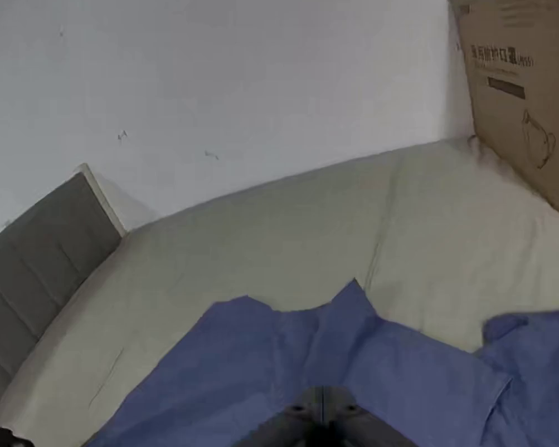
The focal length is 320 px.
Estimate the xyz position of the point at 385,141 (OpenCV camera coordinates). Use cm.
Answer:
(35.6, -28.9, 102.3)

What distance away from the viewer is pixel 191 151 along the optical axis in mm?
1169

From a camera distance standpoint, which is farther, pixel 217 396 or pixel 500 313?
pixel 217 396

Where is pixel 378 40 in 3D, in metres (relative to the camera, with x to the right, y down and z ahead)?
(0.288, -0.585, 0.863)

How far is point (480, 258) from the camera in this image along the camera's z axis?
443 millimetres

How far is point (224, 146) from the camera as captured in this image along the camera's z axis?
113.9 cm

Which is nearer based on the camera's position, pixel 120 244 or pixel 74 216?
pixel 74 216

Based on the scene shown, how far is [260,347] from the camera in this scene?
0.465 meters

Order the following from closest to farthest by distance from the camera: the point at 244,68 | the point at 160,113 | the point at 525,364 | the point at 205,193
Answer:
the point at 525,364, the point at 244,68, the point at 160,113, the point at 205,193

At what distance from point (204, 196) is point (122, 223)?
1.559 ft

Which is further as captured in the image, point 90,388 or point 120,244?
point 120,244

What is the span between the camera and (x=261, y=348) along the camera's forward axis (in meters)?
0.463

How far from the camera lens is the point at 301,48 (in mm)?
922

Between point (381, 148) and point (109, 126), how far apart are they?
1.063m

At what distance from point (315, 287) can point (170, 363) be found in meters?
0.291

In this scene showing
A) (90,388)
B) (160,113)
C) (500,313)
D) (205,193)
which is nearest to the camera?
(500,313)

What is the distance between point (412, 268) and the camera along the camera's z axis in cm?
48.8

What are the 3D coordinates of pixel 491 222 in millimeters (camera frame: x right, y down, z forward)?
(396, -12, 507)

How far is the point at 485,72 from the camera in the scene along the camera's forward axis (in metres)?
0.688

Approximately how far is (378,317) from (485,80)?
750mm

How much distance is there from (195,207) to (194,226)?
0.212 m

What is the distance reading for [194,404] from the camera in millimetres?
408

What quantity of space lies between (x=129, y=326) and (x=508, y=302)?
756mm
